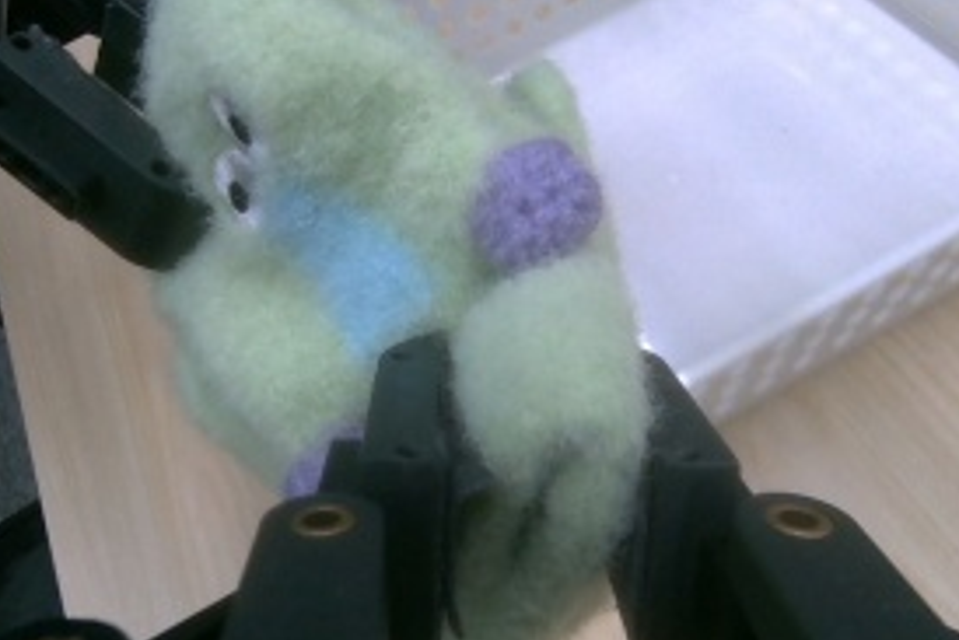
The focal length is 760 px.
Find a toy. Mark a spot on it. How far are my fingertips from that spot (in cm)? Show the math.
Where the fingertips would meet: pixel (503, 390), depth ≈ 11.2 cm
Toy: pixel (404, 299), depth ≈ 9.1 cm
Forward = object depth - fingertip depth = 9.1 - 11.2 = -2.1 cm
Right of the fingertips ≈ -1.3 cm
Down from the fingertips ≈ -1.2 cm
Total distance = √(forward² + right² + down²) = √((-2.1)² + (-1.3)² + (-1.2)²) = 2.7 cm
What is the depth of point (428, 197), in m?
0.09
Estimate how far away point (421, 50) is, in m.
0.09
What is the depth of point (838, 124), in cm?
30.7
